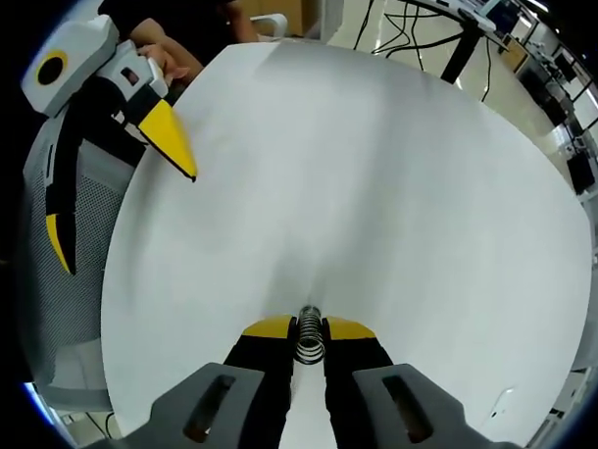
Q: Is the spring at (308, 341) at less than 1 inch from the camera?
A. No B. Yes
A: A.
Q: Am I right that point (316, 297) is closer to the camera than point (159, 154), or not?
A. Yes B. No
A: A.
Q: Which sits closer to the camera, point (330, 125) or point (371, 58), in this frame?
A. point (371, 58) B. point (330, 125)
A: B.
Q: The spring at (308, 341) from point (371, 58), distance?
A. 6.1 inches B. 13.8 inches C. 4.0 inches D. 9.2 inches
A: B.
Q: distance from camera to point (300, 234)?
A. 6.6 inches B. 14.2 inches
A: A.
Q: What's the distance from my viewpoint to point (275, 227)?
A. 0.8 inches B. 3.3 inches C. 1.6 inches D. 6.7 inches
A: D.
